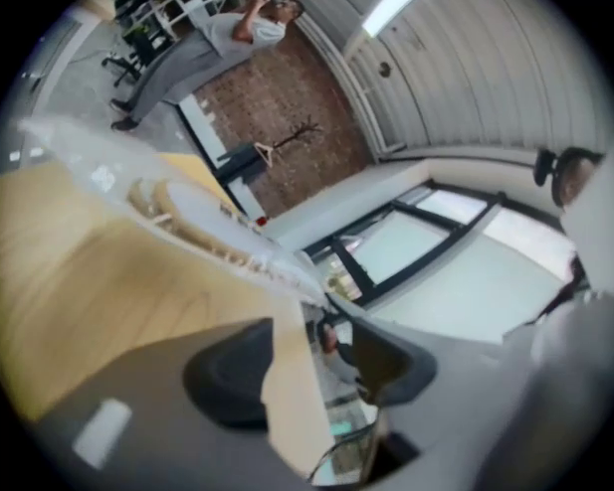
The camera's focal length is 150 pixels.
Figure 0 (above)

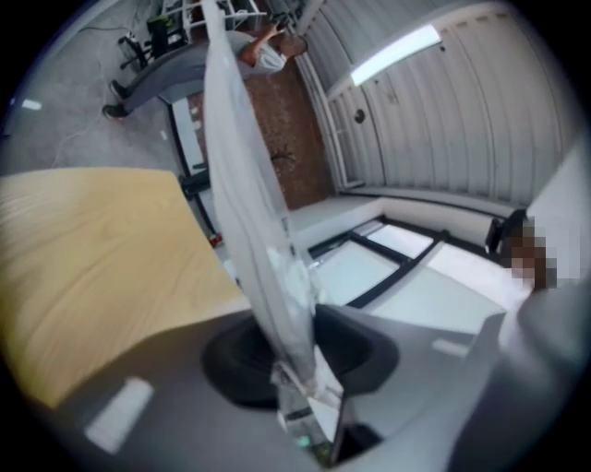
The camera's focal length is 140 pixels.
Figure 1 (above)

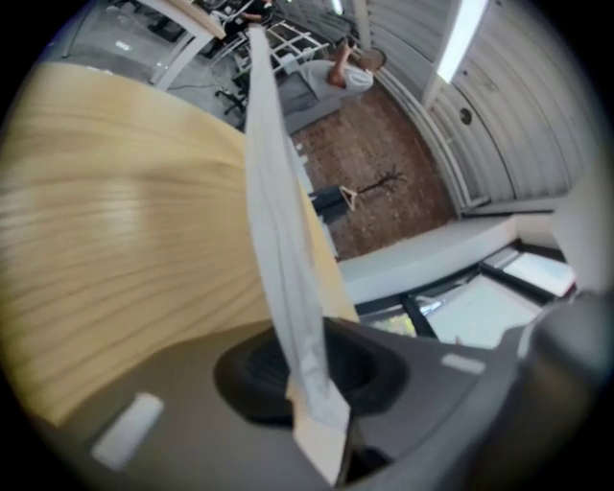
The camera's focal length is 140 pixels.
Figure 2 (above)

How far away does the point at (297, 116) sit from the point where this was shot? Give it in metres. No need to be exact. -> 2.0 m
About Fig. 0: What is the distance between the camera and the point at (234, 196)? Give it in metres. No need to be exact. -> 2.3 m
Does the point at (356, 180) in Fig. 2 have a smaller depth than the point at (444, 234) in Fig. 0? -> no
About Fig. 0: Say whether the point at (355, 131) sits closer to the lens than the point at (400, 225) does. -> no
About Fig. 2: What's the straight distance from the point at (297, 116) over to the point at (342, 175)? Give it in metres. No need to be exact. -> 1.3 m
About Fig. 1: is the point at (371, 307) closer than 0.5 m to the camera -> no
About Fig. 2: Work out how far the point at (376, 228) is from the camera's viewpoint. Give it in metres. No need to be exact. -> 2.3 m
